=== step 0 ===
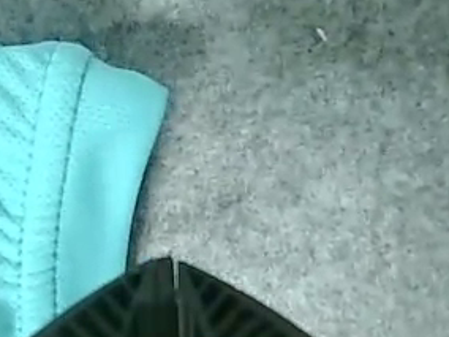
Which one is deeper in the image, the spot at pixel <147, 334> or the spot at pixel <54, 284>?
the spot at pixel <54, 284>
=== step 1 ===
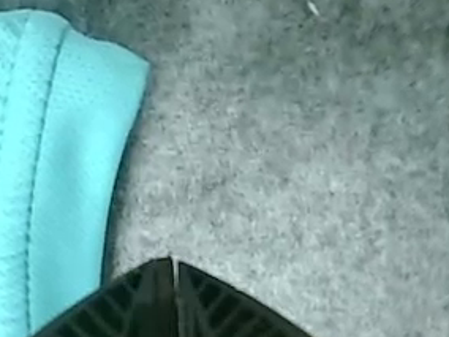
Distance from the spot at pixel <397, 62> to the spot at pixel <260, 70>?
about 0.031 meters
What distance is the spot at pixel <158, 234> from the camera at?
about 0.176 meters
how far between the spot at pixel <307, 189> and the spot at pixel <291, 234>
about 0.012 meters
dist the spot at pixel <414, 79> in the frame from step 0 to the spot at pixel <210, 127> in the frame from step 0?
about 0.051 meters
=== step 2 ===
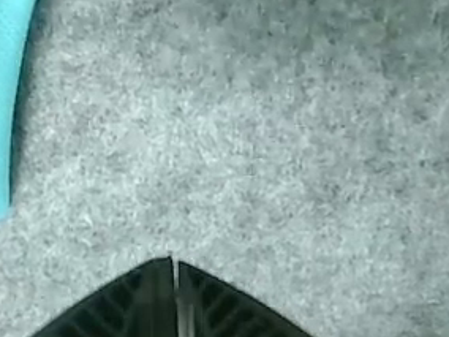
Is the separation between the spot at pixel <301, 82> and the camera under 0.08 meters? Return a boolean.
false
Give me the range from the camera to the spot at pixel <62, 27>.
about 0.159 meters
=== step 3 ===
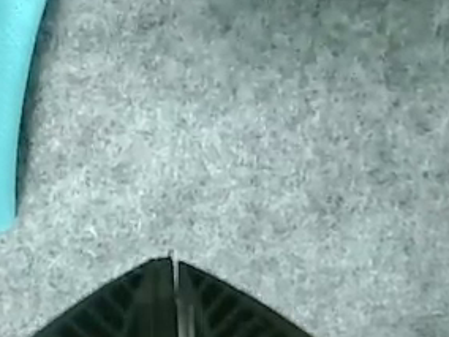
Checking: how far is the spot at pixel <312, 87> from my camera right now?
about 0.167 meters
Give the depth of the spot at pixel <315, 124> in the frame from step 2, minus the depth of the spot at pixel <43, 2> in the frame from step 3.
0.032 meters
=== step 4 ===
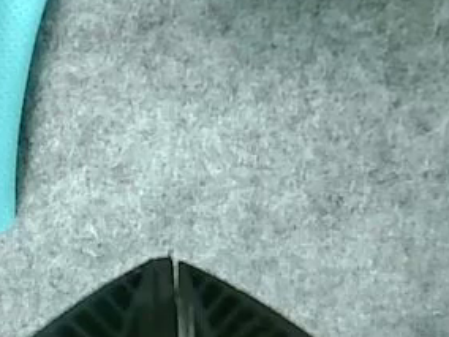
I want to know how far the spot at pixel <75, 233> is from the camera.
about 0.185 meters
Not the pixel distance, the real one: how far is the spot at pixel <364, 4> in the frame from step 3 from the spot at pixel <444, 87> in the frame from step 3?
about 0.028 meters
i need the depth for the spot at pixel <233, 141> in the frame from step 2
about 0.172 meters
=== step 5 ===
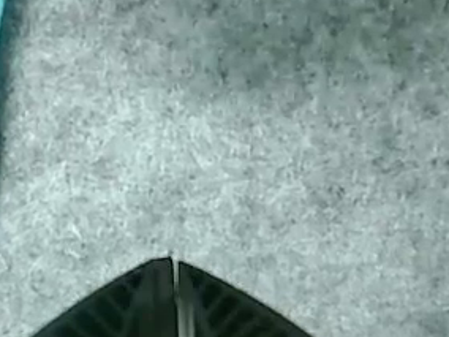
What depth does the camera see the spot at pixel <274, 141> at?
about 0.163 meters
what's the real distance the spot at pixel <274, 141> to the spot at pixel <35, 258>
about 0.065 meters
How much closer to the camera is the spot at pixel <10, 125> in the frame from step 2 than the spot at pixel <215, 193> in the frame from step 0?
0.024 meters
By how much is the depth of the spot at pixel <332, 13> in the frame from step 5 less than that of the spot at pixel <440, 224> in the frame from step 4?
0.035 meters
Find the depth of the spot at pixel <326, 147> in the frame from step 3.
about 0.173 meters
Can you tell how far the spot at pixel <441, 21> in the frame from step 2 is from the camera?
about 0.162 meters
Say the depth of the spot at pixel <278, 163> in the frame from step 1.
about 0.170 meters
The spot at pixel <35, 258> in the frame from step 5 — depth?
about 0.173 meters
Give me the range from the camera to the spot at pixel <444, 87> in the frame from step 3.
about 0.168 meters
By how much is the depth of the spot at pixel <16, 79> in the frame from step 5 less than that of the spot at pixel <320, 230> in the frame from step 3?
0.027 meters
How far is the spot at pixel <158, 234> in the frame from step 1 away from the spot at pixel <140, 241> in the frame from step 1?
about 0.005 meters
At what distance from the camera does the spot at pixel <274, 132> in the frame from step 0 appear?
about 0.177 meters
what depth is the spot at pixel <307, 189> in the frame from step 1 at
about 0.171 meters
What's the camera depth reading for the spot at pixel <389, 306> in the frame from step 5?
about 0.182 meters
